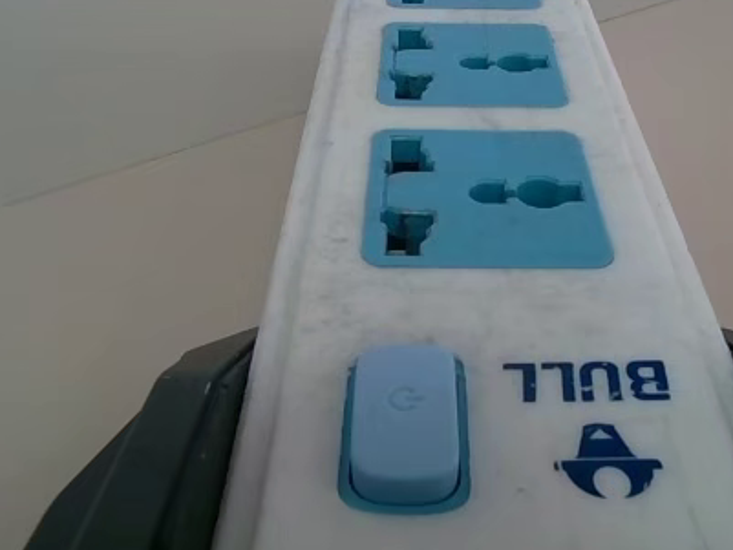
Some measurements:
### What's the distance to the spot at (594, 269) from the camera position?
8.5 centimetres.

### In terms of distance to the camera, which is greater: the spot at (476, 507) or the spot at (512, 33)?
The spot at (512, 33).

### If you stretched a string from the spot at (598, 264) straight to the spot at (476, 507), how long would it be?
3.6 centimetres.

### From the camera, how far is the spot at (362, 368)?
7.3 centimetres.

